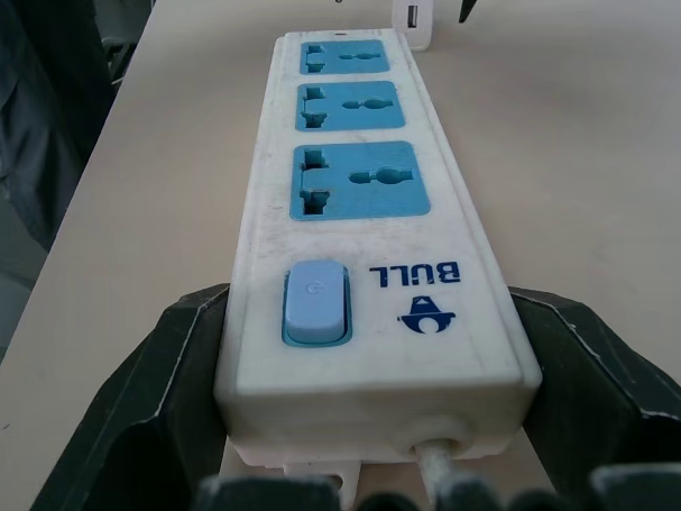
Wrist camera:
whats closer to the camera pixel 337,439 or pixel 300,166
Pixel 337,439.
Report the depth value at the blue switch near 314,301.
77 mm.
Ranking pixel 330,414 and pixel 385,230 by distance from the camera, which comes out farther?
Pixel 385,230.
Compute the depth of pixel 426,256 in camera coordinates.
90 mm.
